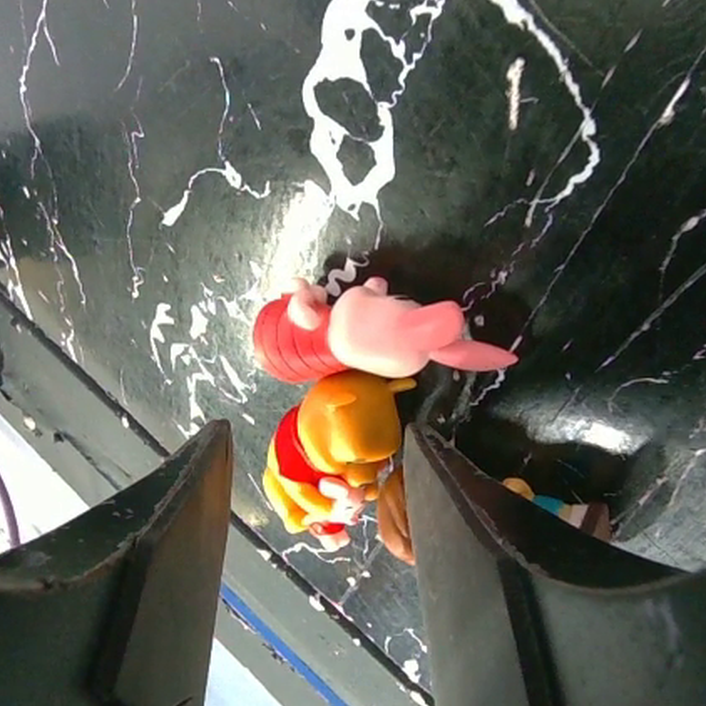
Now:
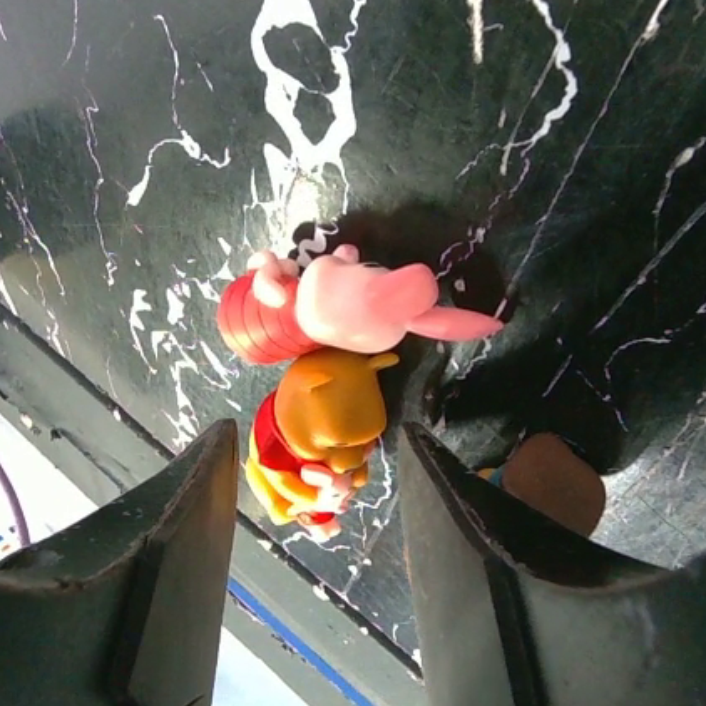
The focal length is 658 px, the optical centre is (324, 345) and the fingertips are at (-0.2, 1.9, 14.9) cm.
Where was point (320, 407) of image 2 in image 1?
[342, 424]
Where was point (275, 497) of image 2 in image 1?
[291, 507]
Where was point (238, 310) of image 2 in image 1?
[272, 331]
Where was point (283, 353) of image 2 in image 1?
[310, 373]
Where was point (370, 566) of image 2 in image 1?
[369, 578]
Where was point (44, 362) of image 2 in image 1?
[55, 366]
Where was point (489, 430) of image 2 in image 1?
[495, 453]
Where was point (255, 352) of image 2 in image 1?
[284, 370]
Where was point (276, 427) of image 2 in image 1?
[298, 441]
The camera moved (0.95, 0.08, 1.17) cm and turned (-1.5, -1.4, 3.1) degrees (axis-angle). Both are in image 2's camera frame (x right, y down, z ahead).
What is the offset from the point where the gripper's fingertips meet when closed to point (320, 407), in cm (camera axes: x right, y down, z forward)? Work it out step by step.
Same point in image 1: (342, 424)
Lens distortion: small
With the camera's turn undone = (342, 424) rotated by (1.5, 1.4, -3.1) degrees = (362, 405)
Disparity in x = 362 − 320 = 42 px
Pixels from centre = 362 − 324 = 38 px
Depth = (focal length × move right − pixels from centre × move ahead) ÷ disparity = (658 × 0.95 − 38 × 1.17) ÷ 42 = (625.1 − 44.46) ÷ 42 = 580.64 ÷ 42 = 13.8 cm
Right of the camera = (x − centre x) × depth ÷ focal length = (320 − 324) × 13.8 ÷ 658 = -0.1 cm
Down from the camera = (y − centre y) × depth ÷ focal length = (407 − 345) × 13.8 ÷ 658 = 1.3 cm
From the fingertips = (right, down, depth) − fingertips = (-0.1, 1.3, 13.8) − (-0.2, 1.9, 14.9) = (0.1, -0.6, -1.1) cm
Would closing now pinch that exact spot? maybe
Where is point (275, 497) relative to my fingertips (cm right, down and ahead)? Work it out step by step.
Same point in image 1: (291, 507)
Lens distortion: small
With the camera's turn undone = (291, 507) rotated by (1.5, 1.4, -3.1) degrees = (316, 490)
Disparity in x = 316 − 275 = 41 px
Pixels from centre = 316 − 324 = -8 px
Depth = (focal length × move right − pixels from centre × move ahead) ÷ disparity = (658 × 0.95 − (-8) × 1.17) ÷ 41 = (625.1 − (-9.36)) ÷ 41 = 634.46 ÷ 41 = 15.5 cm
Right of the camera = (x − centre x) × depth ÷ focal length = (275 − 324) × 15.5 ÷ 658 = -1.2 cm
Down from the camera = (y − centre y) × depth ÷ focal length = (497 − 345) × 15.5 ÷ 658 = 3.6 cm
From the fingertips = (right, down, depth) − fingertips = (-1.2, 3.6, 15.5) − (-0.2, 1.9, 14.9) = (-1.0, 1.7, 0.6) cm
Would closing now pinch that exact spot? maybe
